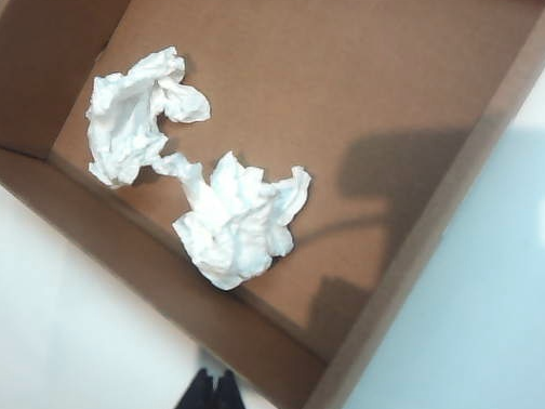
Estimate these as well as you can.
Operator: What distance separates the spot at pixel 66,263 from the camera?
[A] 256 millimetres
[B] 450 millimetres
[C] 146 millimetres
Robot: [A] 256 millimetres
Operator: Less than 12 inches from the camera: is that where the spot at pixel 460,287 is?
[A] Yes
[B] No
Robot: [A] Yes
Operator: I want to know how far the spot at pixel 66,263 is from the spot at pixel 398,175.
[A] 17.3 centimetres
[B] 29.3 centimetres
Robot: [A] 17.3 centimetres
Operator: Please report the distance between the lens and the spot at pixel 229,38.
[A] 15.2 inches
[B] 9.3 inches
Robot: [B] 9.3 inches
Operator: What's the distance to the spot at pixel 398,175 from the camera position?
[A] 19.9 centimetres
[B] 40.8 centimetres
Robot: [A] 19.9 centimetres
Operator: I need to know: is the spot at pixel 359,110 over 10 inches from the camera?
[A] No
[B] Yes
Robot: [A] No
